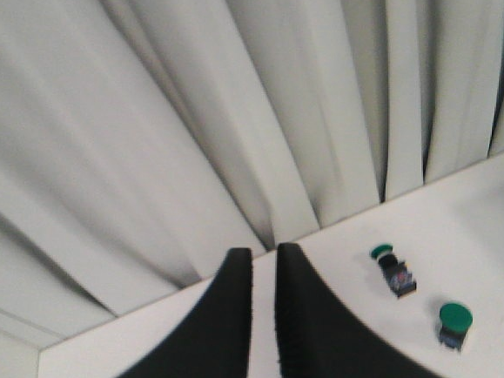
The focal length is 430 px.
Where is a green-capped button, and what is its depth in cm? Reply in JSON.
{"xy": [455, 316], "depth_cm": 53.8}
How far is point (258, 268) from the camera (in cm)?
75.1
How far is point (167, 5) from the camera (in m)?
0.41
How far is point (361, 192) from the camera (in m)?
0.73
